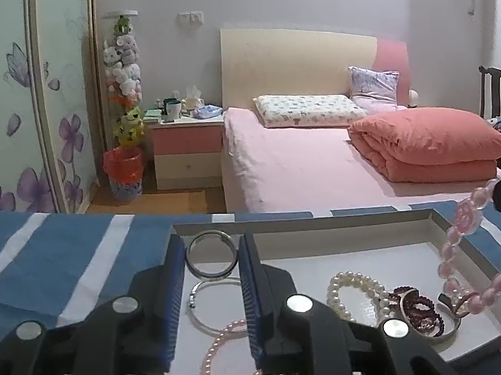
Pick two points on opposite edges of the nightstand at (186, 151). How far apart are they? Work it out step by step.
Physical size ≈ 47.2 cm
Opposite edges: (185, 116), (189, 188)
Apparent size = √((189 − 185)² + (188 − 116)²) = 72 px
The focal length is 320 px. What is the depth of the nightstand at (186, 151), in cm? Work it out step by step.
Depth = focal length × physical size ÷ apparent size = 320 × 47.2 ÷ 72 = 209.8 cm
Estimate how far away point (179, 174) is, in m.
2.070
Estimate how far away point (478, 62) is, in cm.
213.0
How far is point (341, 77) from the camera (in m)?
2.123
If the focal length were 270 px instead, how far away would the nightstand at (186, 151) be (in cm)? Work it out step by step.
Depth = focal length × physical size ÷ apparent size = 270 × 47.2 ÷ 72 = 177.0 cm
